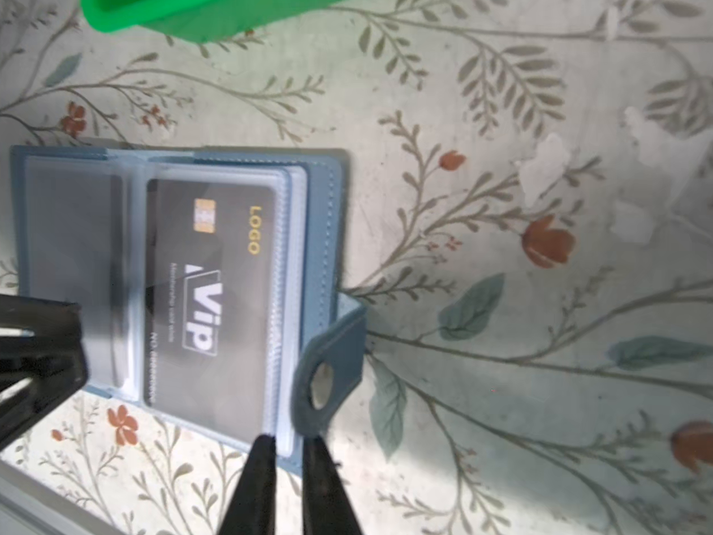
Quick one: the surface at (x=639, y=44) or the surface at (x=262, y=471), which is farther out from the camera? the surface at (x=639, y=44)
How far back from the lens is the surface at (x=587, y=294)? 11.3 centimetres
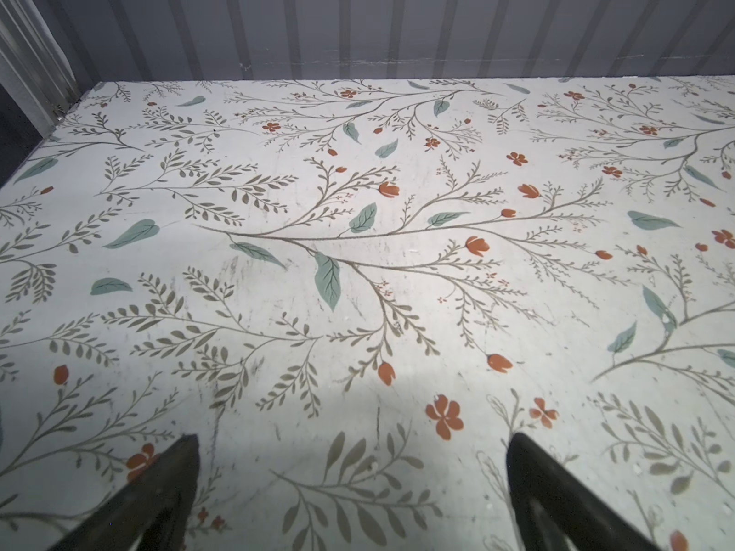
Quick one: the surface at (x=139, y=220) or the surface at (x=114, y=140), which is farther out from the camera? the surface at (x=114, y=140)
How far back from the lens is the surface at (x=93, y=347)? 14.9 centimetres
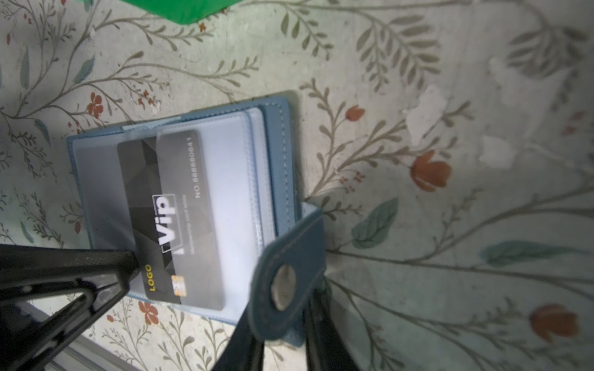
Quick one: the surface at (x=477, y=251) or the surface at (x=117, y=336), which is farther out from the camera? the surface at (x=117, y=336)
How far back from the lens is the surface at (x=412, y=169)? 7.4 centimetres
